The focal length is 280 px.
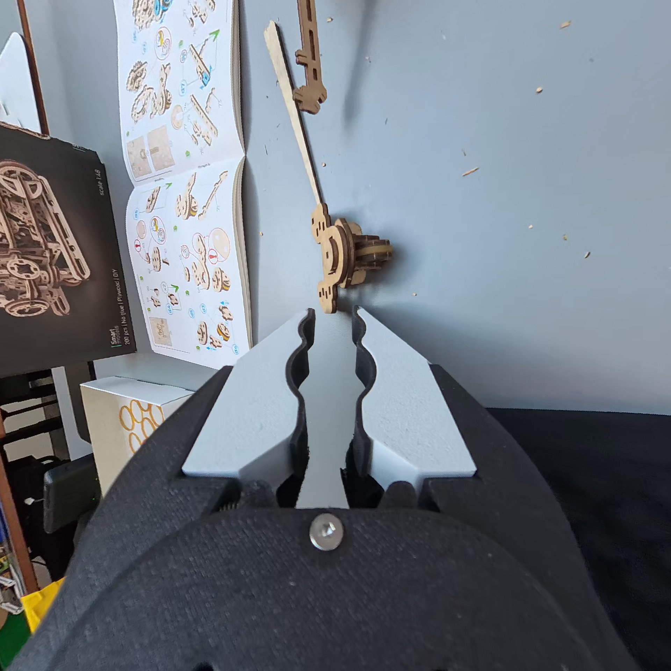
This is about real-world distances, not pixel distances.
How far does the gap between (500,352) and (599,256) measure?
0.161ft

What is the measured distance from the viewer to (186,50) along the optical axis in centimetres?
19.1

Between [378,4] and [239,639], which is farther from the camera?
[378,4]

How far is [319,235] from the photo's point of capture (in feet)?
0.496

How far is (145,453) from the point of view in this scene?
68 millimetres

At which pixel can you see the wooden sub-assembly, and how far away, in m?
[339,254], 0.126 m

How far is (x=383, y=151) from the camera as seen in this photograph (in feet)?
0.458

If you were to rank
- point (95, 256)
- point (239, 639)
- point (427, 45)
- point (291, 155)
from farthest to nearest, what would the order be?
point (95, 256) → point (291, 155) → point (427, 45) → point (239, 639)

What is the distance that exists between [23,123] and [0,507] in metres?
1.615

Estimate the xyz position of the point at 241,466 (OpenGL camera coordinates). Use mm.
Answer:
(-21, -30, -64)

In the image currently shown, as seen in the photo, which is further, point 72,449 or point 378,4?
point 72,449

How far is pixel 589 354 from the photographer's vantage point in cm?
11.1

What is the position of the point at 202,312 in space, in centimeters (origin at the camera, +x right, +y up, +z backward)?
(-10.6, 1.9, -22.4)

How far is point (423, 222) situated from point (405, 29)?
8.4 cm

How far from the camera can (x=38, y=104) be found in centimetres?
33.2

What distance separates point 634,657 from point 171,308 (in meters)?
0.322

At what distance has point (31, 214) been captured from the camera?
233 millimetres

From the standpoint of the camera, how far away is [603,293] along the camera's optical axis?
106mm
